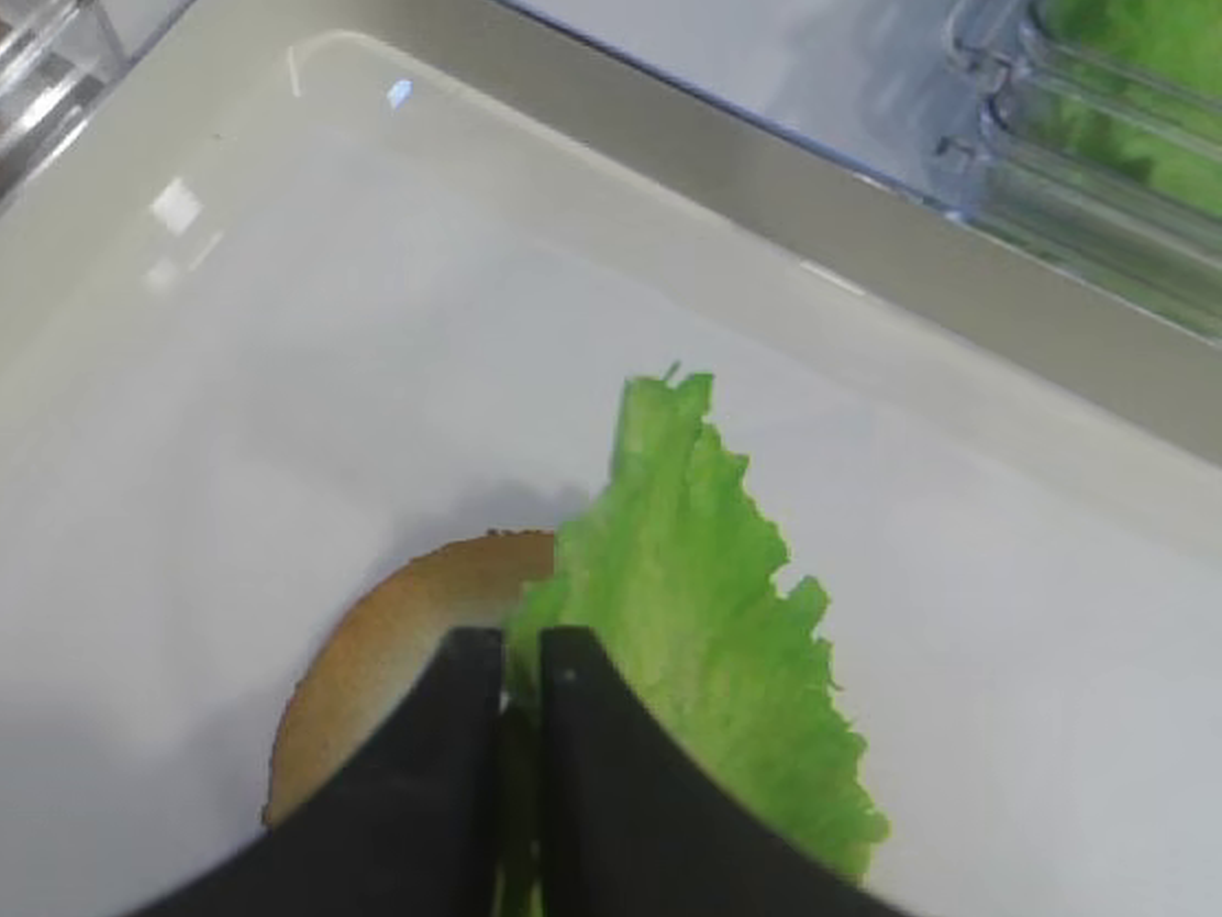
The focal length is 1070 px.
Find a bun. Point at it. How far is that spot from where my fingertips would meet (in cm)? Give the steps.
Where the fingertips would meet: at (520, 707), depth ~ 12.2 cm
Bun: at (392, 649), depth ~ 20.5 cm
Ahead = object depth - fingertip depth = 20.5 - 12.2 = 8.3 cm
Right of the fingertips ~ -2.5 cm
Down from the fingertips ~ 0.6 cm
Straight-line distance = sqrt(ahead**2 + right**2 + down**2) = sqrt(8.3**2 + (-2.5)**2 + 0.6**2) = 8.7 cm
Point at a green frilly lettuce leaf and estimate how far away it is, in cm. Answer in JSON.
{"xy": [706, 632], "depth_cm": 14.6}
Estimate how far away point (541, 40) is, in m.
0.248
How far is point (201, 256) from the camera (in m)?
0.261
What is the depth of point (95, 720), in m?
0.224
